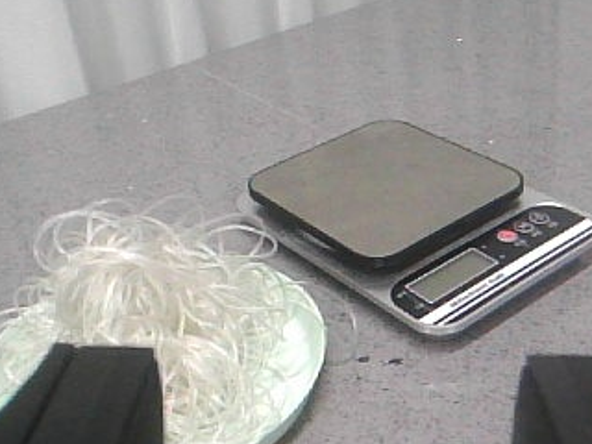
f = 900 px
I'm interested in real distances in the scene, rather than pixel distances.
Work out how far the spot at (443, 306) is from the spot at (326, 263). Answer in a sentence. The distance from the spot at (443, 306) to the spot at (326, 263) is 8.1 cm.
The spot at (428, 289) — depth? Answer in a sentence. The depth at the spot at (428, 289) is 49.9 cm.
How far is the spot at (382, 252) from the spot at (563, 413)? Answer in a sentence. The vector from the spot at (382, 252) to the spot at (563, 413) has a length of 41.0 cm.
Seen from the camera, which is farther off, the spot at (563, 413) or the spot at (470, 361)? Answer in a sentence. Comparing the spot at (470, 361) and the spot at (563, 413), the more distant object is the spot at (470, 361).
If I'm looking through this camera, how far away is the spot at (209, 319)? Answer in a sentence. Relative to the camera, the spot at (209, 319) sits at a depth of 44.6 cm.
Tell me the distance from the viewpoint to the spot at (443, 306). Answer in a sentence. The spot at (443, 306) has a depth from the camera of 48.5 cm.
